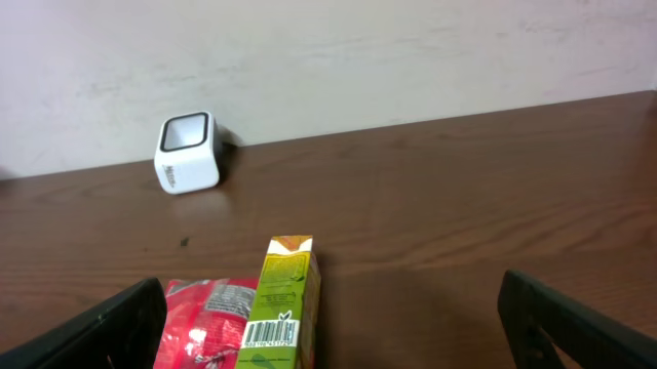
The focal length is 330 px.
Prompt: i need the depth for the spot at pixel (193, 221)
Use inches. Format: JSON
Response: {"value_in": 17.4}

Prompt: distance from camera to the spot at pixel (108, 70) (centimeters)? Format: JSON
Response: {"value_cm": 56.1}

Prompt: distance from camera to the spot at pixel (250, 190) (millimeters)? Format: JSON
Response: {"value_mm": 490}

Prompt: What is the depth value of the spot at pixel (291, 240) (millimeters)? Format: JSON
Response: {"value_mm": 295}

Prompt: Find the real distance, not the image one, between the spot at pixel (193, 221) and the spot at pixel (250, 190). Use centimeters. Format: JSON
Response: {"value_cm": 9.2}

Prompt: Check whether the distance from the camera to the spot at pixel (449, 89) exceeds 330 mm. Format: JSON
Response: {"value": true}

